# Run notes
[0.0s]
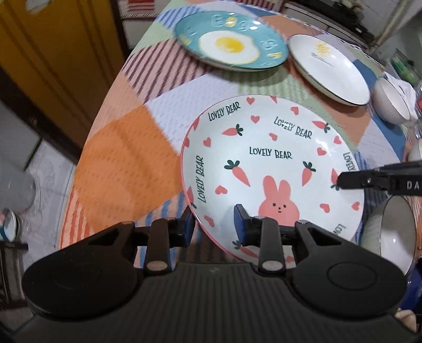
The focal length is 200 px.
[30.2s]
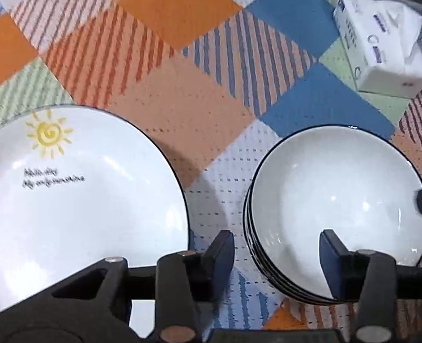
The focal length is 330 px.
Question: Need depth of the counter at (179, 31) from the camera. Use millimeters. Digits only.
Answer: 367

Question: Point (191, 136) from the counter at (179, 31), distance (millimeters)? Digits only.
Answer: 142

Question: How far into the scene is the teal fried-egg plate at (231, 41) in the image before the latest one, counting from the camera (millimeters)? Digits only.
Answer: 292

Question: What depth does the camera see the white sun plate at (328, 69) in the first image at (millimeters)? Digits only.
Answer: 320

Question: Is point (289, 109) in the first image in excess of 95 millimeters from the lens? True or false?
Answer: True

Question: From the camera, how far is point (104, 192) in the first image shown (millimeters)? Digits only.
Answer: 178

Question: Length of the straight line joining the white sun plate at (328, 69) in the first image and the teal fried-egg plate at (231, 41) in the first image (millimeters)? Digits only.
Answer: 207

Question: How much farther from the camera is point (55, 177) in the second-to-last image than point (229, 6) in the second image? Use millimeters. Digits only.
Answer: 492

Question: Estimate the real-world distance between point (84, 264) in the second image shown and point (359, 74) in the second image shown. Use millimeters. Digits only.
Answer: 341

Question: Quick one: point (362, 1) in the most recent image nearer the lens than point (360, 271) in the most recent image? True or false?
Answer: False

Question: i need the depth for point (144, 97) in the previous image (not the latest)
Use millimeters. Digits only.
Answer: 232

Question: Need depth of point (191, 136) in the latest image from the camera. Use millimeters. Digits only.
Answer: 311

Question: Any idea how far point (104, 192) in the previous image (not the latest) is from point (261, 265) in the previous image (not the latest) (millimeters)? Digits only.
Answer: 172

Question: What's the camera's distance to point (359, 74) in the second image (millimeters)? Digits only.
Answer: 348

